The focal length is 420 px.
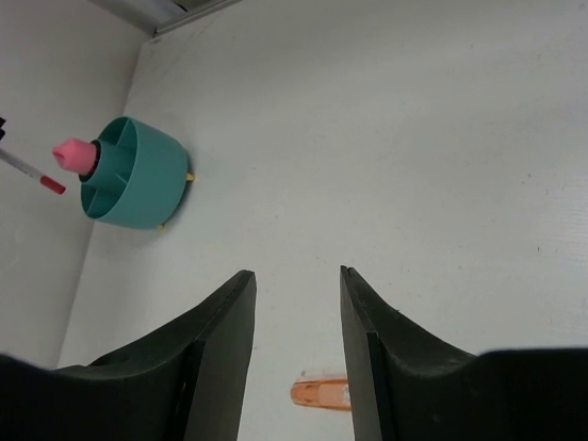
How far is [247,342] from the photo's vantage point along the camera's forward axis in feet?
0.41

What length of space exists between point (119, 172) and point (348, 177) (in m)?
0.31

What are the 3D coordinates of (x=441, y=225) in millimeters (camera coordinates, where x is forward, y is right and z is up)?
(357, 127, -4)

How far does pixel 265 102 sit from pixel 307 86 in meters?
0.07

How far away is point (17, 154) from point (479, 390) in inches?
33.02

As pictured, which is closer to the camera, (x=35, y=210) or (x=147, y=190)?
(x=147, y=190)

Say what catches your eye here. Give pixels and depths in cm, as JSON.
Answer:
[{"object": "teal cup", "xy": [145, 183], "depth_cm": 54.1}]

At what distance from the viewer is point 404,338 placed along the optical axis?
3.27 inches

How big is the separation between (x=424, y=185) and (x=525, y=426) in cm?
36.4

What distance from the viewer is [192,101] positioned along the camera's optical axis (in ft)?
2.17

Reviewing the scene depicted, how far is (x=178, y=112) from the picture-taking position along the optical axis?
0.68 m

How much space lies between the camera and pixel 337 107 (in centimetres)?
46.5

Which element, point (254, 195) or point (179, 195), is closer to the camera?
point (254, 195)

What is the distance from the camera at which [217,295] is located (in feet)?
0.38

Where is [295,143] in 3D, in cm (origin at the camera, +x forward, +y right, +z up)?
(49.4, 0.2, 9.0)

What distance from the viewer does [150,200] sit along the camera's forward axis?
0.56 meters

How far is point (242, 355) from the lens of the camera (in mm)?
116

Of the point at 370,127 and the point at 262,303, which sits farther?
the point at 262,303
